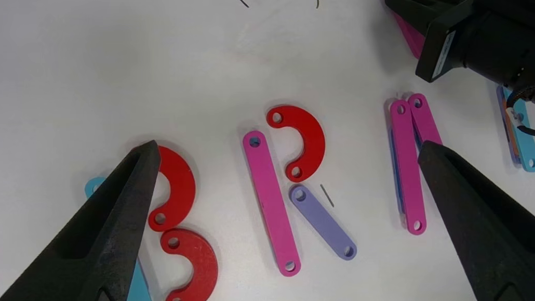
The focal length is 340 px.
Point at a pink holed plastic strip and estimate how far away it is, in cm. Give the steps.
Pixel: (256, 149)
Endpoints: (251, 131), (291, 275)
Apparent size = √((291 − 251)² + (275 − 131)²) = 149 px
Real size ≈ 13.1 cm
Distance = focal length × real size ÷ apparent size = 340 × 13.1 ÷ 149 = 29.9 cm
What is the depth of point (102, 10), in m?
0.264
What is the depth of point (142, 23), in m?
0.271
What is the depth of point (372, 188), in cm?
32.1
